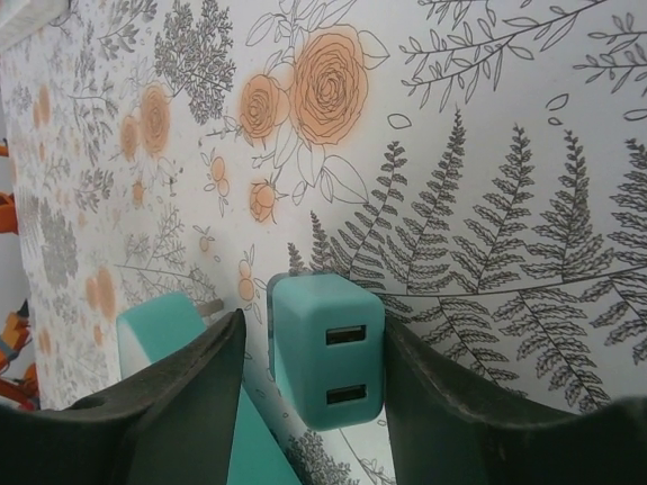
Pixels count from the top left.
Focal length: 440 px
* **the teal plug seen at (329, 361) distance (gripper tips):** 2 cm
